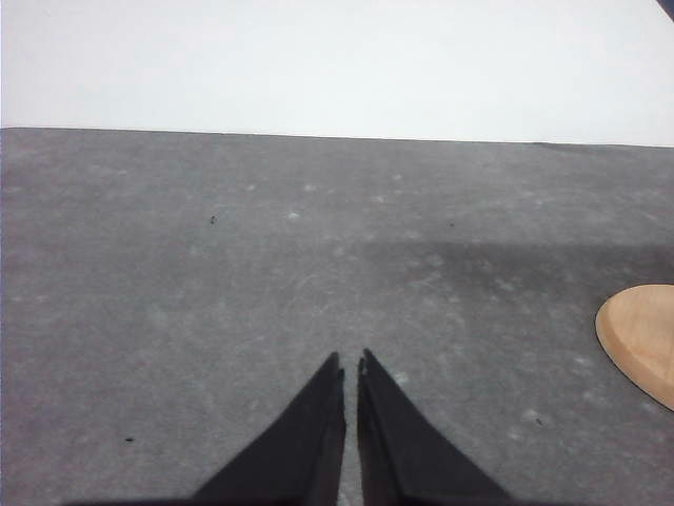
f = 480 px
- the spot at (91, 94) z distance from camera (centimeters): 64.8
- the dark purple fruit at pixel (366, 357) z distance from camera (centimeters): Not visible
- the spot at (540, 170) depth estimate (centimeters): 64.2
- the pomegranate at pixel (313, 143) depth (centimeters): No pomegranate in view
